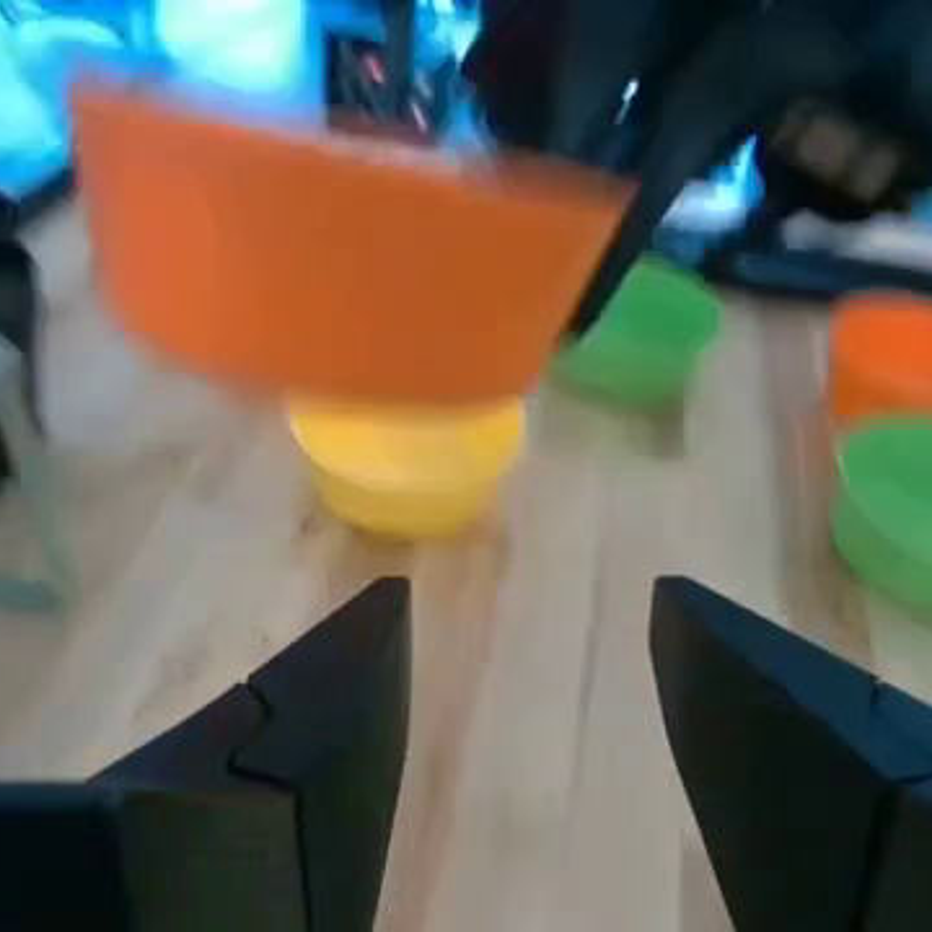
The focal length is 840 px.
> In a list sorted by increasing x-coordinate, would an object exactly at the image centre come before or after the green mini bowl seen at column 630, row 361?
before
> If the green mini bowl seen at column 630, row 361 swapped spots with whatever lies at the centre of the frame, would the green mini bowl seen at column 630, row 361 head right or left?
left
